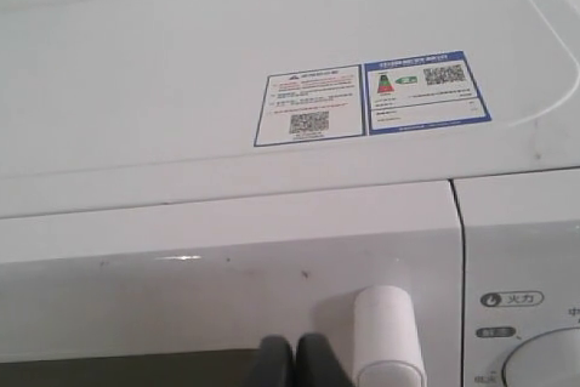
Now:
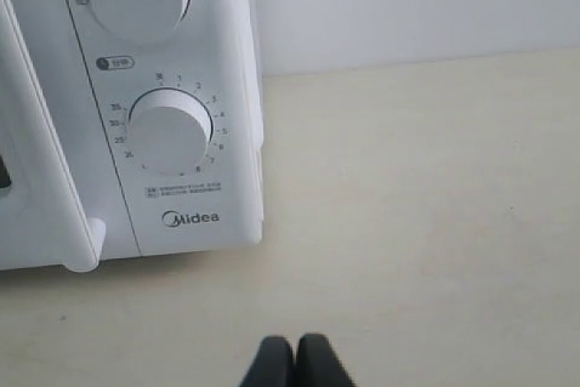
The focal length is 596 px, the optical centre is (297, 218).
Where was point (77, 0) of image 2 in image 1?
[475, 378]
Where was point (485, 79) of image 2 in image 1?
out of view
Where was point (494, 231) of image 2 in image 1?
out of view
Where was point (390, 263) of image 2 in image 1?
out of view
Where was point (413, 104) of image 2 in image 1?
out of view
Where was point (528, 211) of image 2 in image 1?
out of view
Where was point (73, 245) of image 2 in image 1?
out of view
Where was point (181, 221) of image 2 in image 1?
out of view
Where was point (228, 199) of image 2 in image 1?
out of view
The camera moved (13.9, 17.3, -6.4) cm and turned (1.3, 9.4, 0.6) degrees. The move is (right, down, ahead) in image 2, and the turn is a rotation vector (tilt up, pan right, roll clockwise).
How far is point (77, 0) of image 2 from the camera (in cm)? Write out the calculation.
Match in image 1: (475, 378)
Lens distortion: small
Corrected for the turn = (475, 378) rotated by (-1.3, -9.4, -0.6) degrees = (375, 385)
Shift in y = 385 − 0 = 385 px
Pixels from centre = 385 − 218 = 167 px
Depth = (focal length × move down − pixels from centre × move ahead) / shift = (596 × 17.3 − 167 × (-6.4)) / 385 = (10310.8 − (-1068.8)) / 385 = 11379.6 / 385 = 29.6 cm
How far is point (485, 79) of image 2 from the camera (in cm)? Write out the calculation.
Match in image 1: out of view, so can't triangulate
Depth ≈ 62.4 cm
